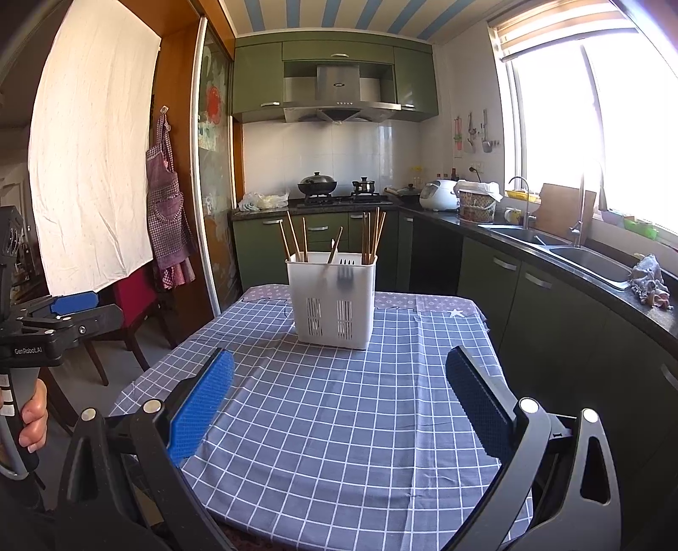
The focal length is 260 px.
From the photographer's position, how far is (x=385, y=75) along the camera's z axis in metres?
1.816

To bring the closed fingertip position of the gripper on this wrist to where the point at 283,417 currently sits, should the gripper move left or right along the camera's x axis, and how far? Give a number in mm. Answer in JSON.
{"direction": "left", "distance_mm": 71}

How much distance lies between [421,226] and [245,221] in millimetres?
1238

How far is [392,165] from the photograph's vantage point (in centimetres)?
232.8

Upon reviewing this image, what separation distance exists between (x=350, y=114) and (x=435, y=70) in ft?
3.134

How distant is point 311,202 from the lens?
2.057 metres

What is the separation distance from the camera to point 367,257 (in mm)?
430

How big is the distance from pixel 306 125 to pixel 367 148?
61.5cm

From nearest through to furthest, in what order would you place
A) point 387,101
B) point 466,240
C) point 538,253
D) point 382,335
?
point 382,335
point 538,253
point 466,240
point 387,101

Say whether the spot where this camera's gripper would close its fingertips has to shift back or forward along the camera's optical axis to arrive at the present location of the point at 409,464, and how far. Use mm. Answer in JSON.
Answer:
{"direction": "forward", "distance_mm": 101}

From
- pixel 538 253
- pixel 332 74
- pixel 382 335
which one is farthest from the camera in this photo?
pixel 332 74

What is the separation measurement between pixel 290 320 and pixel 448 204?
140.1 cm

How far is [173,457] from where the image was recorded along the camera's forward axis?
5.5 centimetres

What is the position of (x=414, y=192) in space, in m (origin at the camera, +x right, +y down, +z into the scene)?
(0.650, -0.734, 2.041)

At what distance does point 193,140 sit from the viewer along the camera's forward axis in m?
1.062

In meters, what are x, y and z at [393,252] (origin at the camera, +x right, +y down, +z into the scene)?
(0.461, -0.217, 2.070)

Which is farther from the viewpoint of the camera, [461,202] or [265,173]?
[265,173]

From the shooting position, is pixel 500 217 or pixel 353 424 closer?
pixel 353 424

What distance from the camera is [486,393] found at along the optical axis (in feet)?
0.241

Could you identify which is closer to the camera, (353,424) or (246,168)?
(353,424)

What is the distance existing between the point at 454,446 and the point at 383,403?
118mm

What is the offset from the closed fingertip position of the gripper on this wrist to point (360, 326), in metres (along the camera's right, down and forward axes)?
(0.038, 0.041, 0.295)

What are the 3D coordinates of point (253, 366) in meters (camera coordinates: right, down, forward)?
(-0.140, 0.146, 0.406)

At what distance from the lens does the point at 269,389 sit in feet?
1.173

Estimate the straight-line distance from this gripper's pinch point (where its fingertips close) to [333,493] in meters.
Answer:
0.199

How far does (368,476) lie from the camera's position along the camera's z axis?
222 mm

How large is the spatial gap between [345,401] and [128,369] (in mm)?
1756
